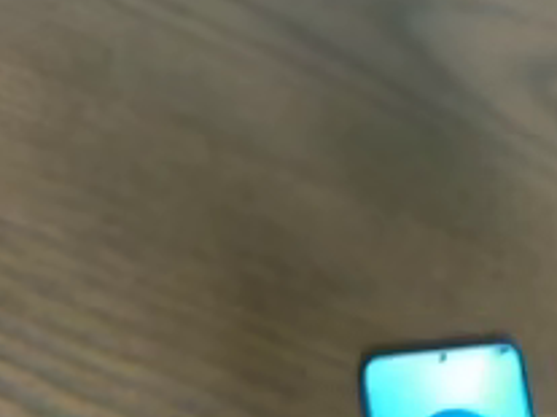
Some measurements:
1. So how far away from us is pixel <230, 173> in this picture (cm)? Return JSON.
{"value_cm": 41.3}
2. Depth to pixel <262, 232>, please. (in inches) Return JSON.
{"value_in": 15.9}
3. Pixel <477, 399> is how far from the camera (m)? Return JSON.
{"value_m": 0.372}
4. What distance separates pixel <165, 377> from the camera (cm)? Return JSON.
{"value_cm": 37.2}
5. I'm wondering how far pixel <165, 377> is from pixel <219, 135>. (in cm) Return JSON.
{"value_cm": 11.4}
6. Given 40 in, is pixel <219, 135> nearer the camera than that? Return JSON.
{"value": true}
